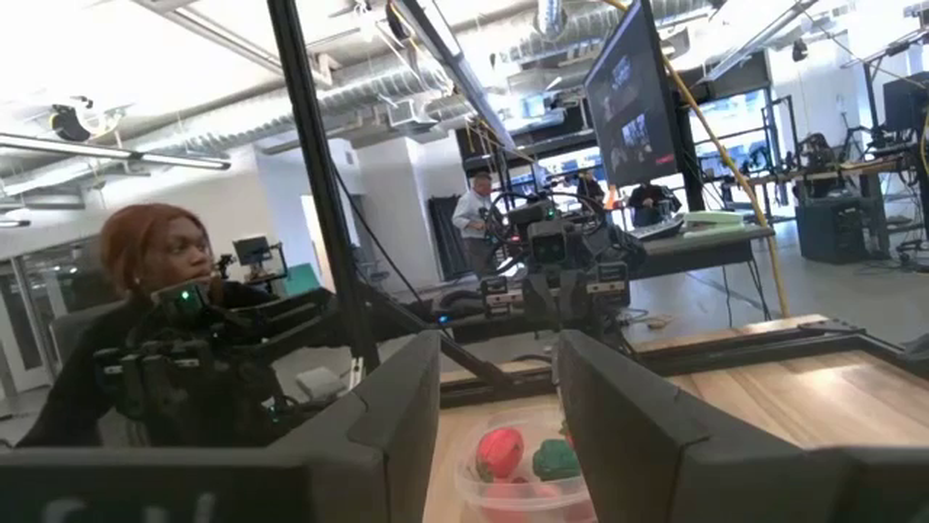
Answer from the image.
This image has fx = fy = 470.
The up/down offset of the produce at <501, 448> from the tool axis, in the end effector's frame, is 29 cm down.
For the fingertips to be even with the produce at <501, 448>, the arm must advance 29 cm.
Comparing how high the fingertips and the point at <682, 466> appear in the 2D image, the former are higher.
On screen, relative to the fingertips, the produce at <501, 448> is lower.
